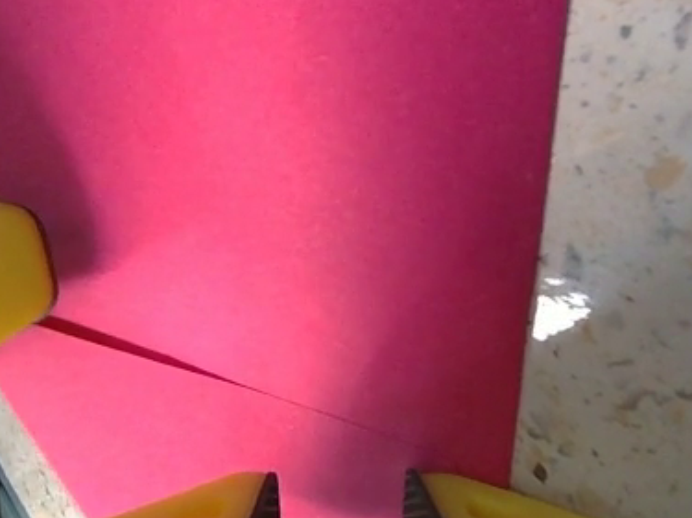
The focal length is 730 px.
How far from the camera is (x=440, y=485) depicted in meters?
0.085

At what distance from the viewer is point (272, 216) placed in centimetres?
9.4

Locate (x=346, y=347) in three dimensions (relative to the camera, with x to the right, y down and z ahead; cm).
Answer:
(0.0, 1.1, 9.4)

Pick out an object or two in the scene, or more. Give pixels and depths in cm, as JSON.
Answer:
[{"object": "flat paper", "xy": [257, 67], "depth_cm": 8.7}]

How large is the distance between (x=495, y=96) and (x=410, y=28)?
0.012 m

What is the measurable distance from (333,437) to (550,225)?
0.143 feet

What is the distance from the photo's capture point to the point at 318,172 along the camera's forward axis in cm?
8.8

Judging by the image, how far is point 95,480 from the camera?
148 mm

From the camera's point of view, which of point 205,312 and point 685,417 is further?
point 205,312

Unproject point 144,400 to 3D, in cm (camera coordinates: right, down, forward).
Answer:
(-3.5, 2.4, 12.5)

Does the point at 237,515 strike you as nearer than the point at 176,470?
Yes

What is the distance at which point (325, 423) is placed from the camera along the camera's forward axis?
3.96 inches

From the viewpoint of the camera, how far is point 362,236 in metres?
0.088

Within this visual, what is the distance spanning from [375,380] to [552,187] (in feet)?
0.111

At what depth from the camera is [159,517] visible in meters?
0.076

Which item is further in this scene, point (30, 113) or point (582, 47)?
point (30, 113)

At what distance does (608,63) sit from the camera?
0.069 meters

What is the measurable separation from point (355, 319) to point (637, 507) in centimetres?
3.8
